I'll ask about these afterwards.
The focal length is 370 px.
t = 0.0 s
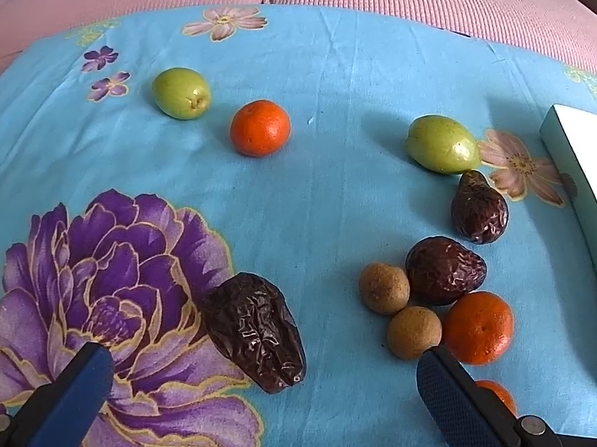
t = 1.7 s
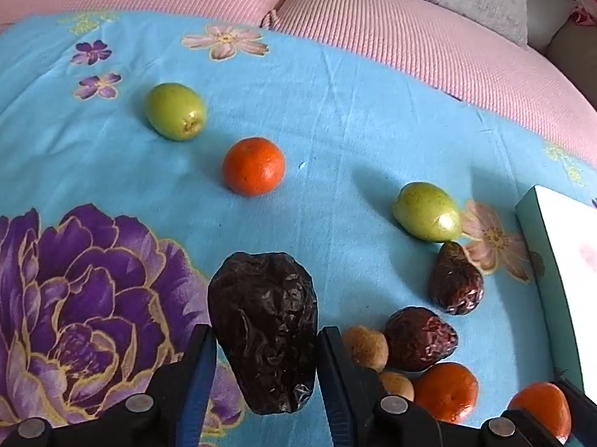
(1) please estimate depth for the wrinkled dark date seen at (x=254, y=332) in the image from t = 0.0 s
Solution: around 148 mm
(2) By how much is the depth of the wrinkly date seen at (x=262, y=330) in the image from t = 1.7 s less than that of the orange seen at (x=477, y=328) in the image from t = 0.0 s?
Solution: 36 mm
